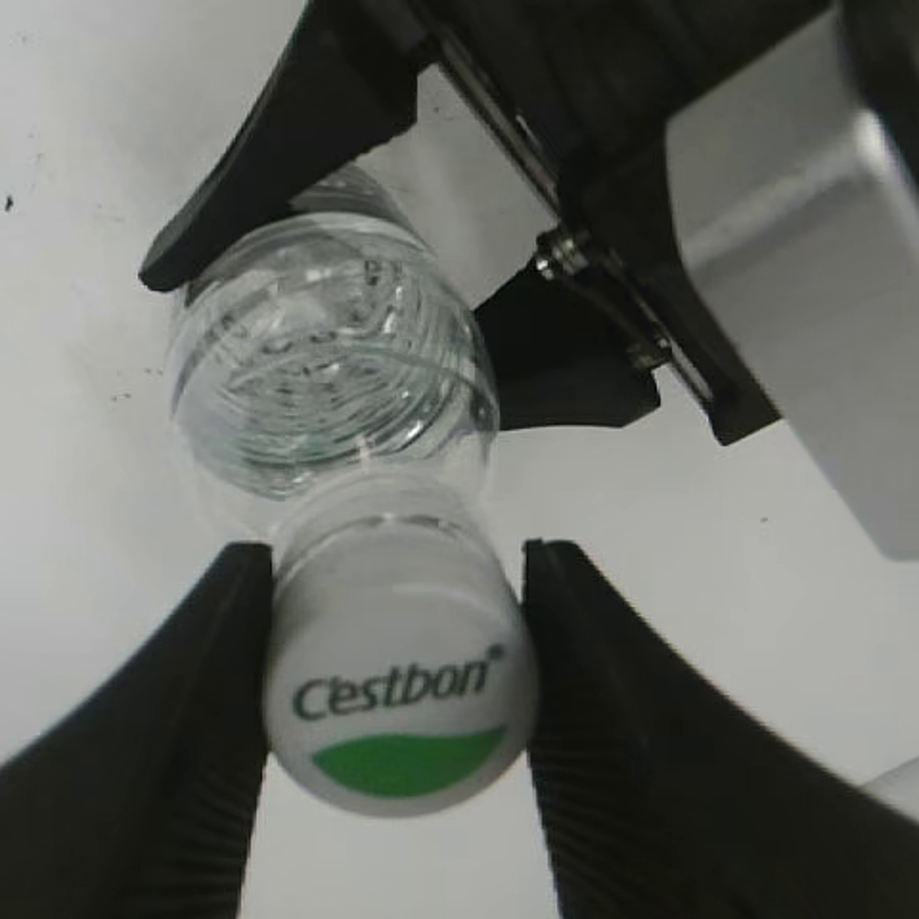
### Camera-to-white cap at (399, 692) range?
(A) 102 millimeters
(B) 194 millimeters
(C) 366 millimeters
(A) 102 millimeters

